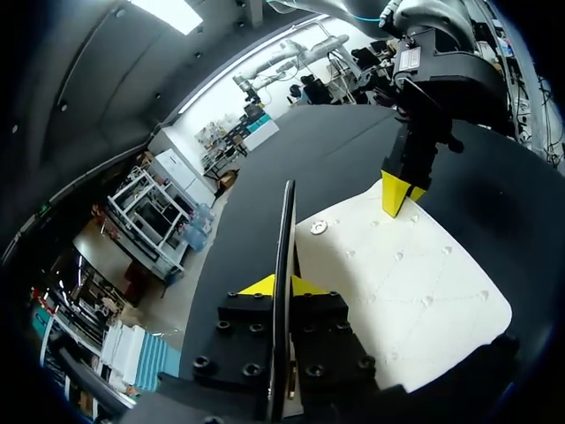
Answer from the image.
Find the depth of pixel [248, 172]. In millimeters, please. 898 mm.
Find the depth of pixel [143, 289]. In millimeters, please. 3520 mm.
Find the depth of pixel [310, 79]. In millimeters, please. 3804 mm.
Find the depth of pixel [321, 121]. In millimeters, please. 778 mm.
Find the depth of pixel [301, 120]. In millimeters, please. 1109 mm.
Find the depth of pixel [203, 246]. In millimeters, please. 2896 mm.
